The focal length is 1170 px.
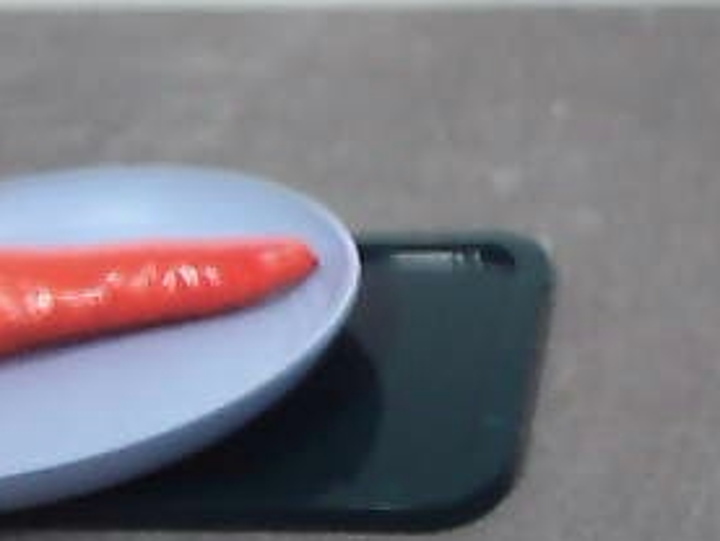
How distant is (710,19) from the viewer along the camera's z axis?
2.250ft

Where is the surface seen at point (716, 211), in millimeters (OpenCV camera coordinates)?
(145, -25, 468)

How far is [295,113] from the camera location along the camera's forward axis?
0.620 m

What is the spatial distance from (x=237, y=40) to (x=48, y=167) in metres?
0.185

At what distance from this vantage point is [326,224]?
16.65 inches

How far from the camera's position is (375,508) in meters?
0.322

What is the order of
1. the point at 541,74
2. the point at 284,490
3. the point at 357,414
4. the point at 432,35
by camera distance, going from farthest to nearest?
the point at 432,35 > the point at 541,74 > the point at 357,414 > the point at 284,490

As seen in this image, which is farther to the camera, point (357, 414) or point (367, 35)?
point (367, 35)

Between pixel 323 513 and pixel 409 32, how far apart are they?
0.444 meters

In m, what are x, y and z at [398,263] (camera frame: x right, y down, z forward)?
(0.015, -0.003, 0.453)

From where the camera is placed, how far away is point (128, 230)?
46.9 centimetres

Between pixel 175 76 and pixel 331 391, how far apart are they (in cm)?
34.6

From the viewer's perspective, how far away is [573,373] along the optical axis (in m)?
0.379

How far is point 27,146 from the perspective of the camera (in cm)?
61.2

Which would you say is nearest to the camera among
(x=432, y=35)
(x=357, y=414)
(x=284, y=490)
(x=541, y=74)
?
(x=284, y=490)

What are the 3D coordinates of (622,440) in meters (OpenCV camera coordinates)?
(0.078, 0.051, 0.344)

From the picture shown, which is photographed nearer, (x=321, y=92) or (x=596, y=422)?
(x=596, y=422)

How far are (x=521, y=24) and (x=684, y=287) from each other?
33.4 cm

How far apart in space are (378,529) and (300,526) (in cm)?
2.2

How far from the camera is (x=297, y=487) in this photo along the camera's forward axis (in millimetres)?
337

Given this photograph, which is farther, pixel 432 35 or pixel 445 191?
pixel 432 35

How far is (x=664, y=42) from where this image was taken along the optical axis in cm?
66.0

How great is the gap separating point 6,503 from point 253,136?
0.300 meters
